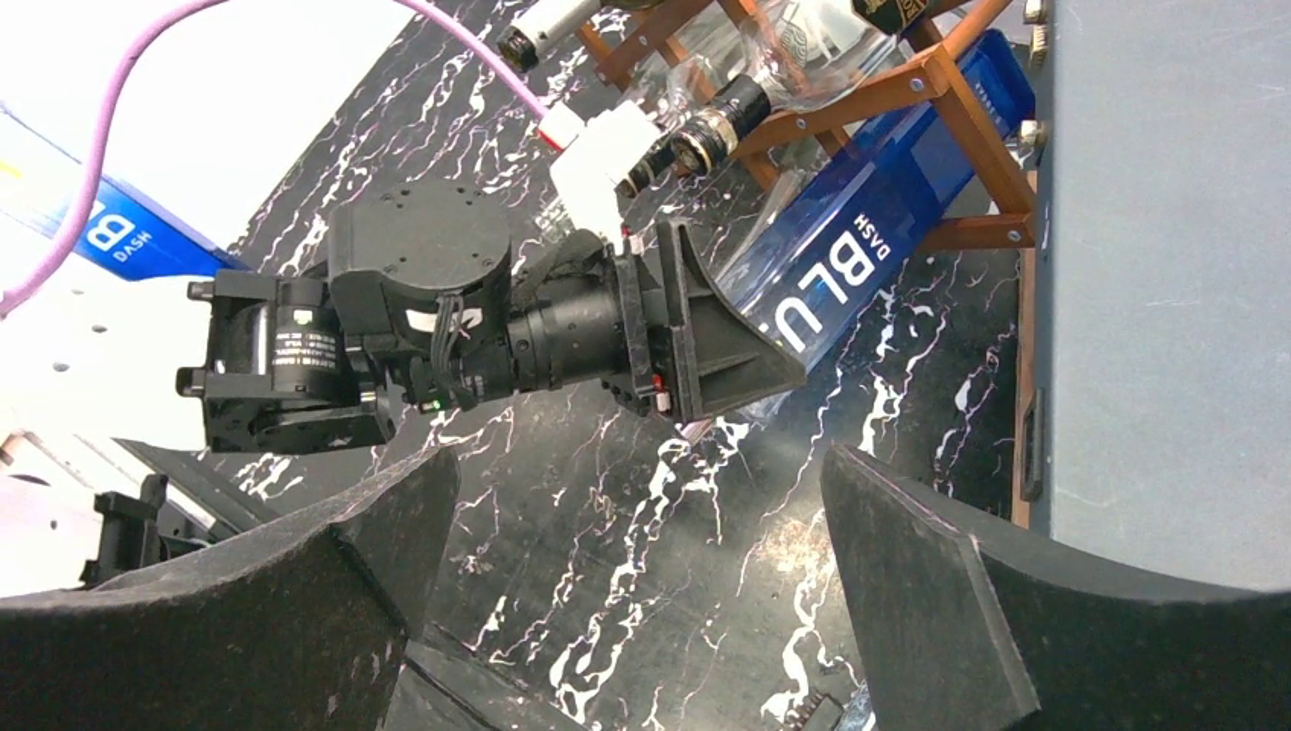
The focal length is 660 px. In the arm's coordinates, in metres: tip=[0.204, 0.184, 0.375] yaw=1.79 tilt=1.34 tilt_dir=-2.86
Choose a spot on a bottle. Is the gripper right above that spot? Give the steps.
Bottle: pixel (813, 49)
Where the gripper would land: (757, 618)
Error right in the image ≈ 0.071 m
Error up in the image ≈ 0.277 m
Image right, in the arm's axes = (cos(yaw), sin(yaw)) = (cos(1.79), sin(1.79)) = (-0.217, 0.976)
Image up, in the arm's axes = (-sin(yaw), cos(yaw)) = (-0.976, -0.217)
Move = error right × image right + error up × image up = 0.071 × (-0.217, 0.976) + 0.277 × (-0.976, -0.217) = (-0.286, 0.009) m
Target = tip + move = (0.204, 0.184) + (-0.286, 0.009) = (-0.082, 0.193) m
Length of the move = √((-0.286)² + 0.009²) = 0.286 m
Lined up (within 0.02 m)? 0.286 ≥ 0.02, so no
